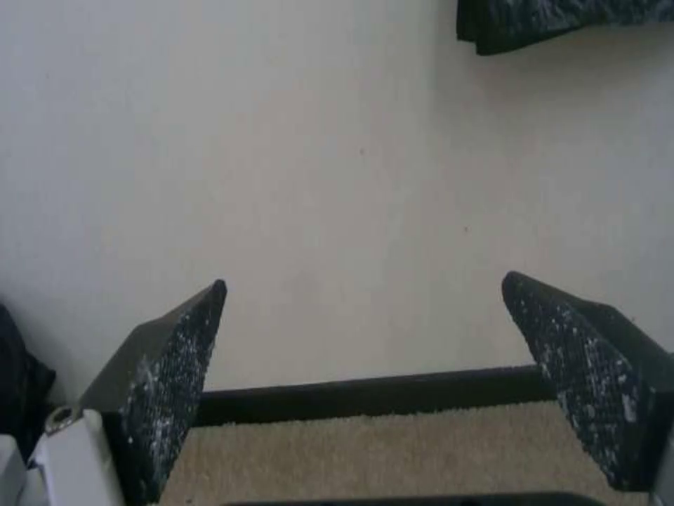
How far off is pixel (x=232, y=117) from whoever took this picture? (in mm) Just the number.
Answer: 408
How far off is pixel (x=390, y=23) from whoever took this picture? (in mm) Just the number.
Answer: 372
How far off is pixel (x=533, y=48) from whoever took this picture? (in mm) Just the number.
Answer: 380
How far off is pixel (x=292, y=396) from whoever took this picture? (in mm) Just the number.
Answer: 556
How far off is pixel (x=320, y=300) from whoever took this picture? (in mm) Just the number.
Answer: 499
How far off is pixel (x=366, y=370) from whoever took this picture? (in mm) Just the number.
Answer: 543
